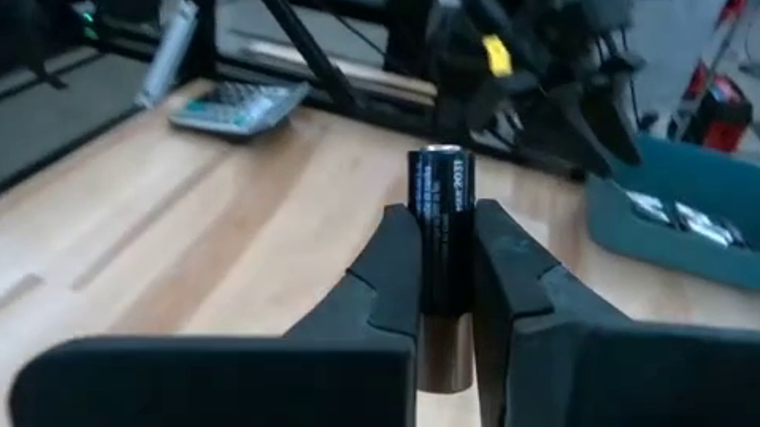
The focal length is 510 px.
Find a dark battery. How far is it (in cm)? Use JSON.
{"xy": [440, 164], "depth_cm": 9.9}
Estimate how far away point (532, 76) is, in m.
0.390
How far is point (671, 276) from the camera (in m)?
0.501
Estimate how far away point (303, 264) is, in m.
0.452
